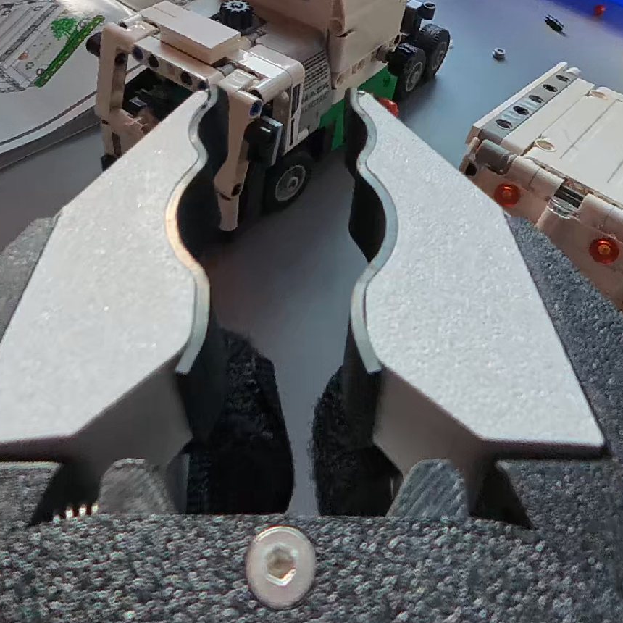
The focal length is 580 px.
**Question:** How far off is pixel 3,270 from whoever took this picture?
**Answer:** 3.3 inches.

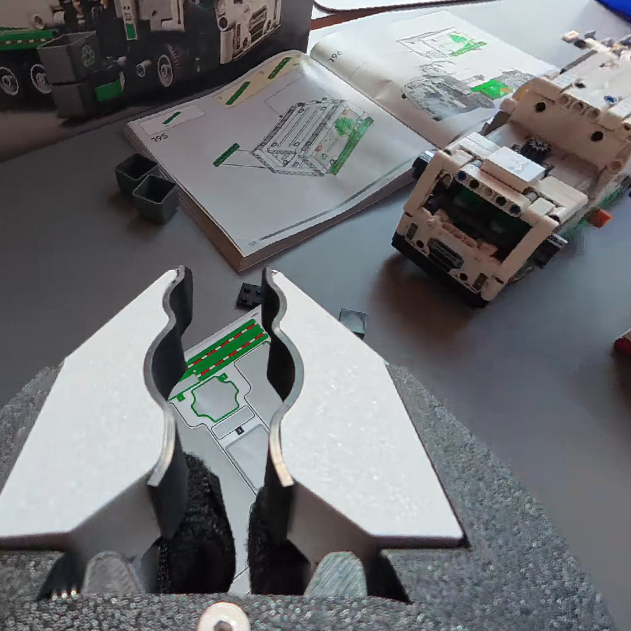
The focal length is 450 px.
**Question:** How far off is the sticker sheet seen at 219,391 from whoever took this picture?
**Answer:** 9.5 inches.

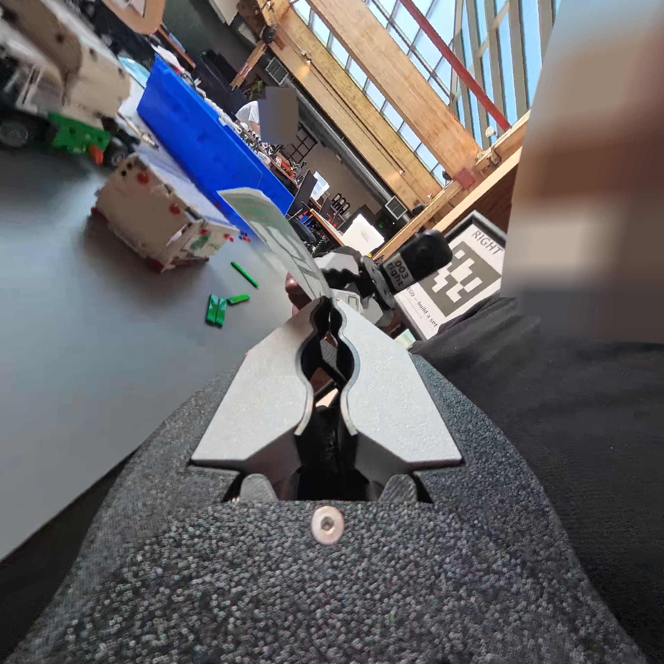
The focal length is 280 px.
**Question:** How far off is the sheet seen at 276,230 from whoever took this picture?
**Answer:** 4.3 inches.

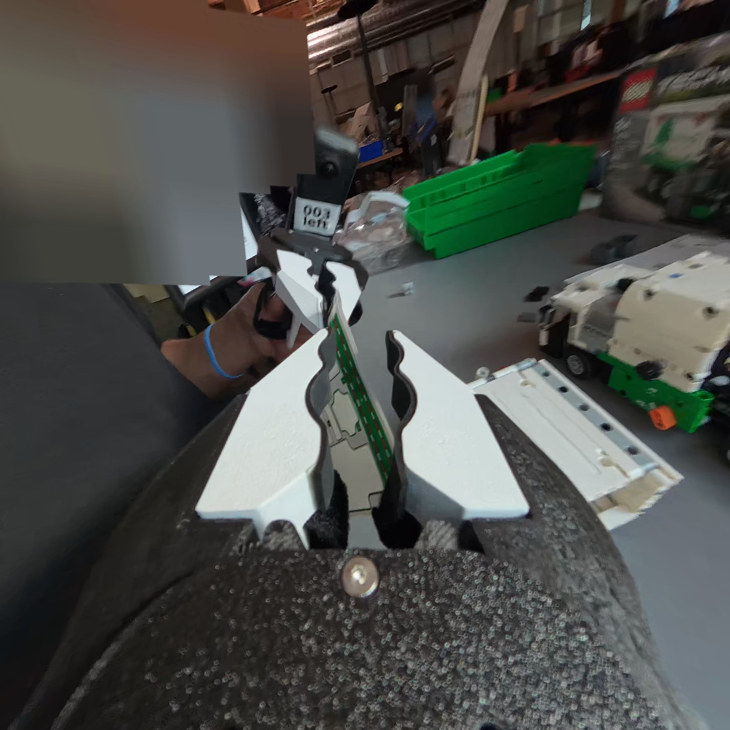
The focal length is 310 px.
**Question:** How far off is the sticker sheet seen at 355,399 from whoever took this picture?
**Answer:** 5.7 inches.

